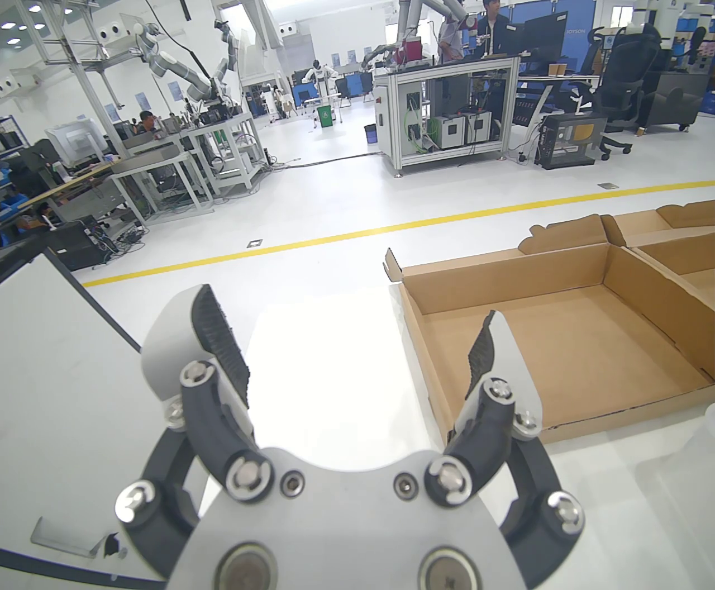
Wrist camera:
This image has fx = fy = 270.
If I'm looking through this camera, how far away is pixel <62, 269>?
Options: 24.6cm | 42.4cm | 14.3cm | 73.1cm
42.4cm
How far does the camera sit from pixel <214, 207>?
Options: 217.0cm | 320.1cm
320.1cm
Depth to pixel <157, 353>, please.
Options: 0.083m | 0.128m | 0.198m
0.083m
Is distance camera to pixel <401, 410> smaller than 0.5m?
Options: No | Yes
Yes
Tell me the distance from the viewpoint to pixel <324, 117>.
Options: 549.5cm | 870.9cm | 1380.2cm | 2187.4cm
549.5cm
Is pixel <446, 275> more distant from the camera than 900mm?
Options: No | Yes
No
